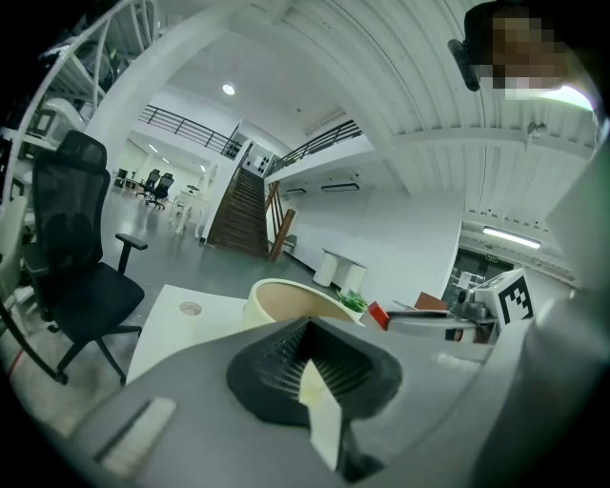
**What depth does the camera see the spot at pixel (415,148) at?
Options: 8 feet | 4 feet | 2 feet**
4 feet

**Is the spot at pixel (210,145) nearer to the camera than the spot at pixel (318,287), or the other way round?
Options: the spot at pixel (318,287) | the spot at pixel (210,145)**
the spot at pixel (318,287)

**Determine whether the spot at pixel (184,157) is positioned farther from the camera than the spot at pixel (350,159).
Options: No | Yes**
Yes

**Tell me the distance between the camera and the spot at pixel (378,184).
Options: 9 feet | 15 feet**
9 feet

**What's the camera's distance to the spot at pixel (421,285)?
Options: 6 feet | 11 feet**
6 feet

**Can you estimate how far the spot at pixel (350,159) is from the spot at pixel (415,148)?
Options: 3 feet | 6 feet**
3 feet

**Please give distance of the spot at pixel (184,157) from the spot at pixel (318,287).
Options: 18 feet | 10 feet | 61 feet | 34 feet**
18 feet

